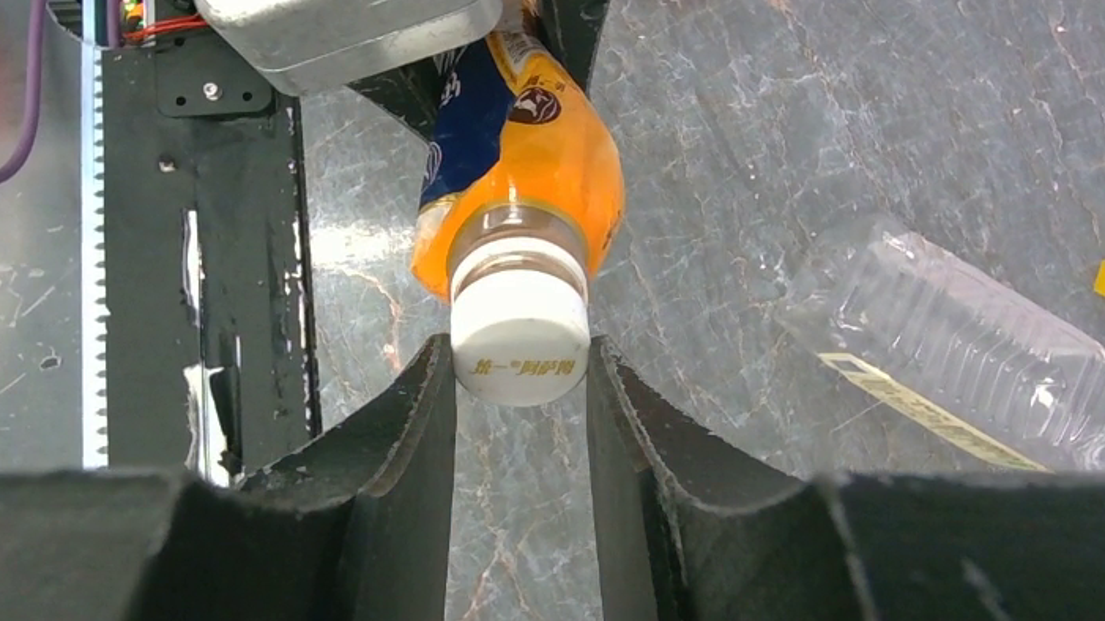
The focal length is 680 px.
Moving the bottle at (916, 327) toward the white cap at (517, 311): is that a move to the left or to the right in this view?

left

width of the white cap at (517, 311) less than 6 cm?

yes

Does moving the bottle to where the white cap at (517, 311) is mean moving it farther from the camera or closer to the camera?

closer

